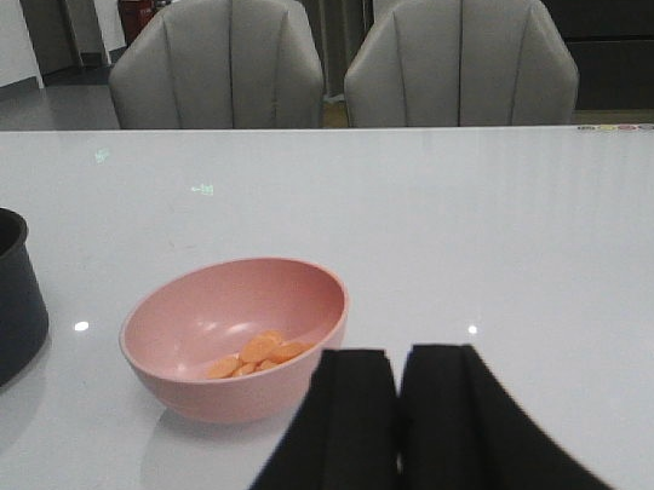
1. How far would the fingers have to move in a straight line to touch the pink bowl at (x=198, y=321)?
roughly 32.2 centimetres
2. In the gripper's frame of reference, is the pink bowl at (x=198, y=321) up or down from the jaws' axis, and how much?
down by 13.2 centimetres
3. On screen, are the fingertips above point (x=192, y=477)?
yes
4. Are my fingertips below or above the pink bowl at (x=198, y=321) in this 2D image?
below
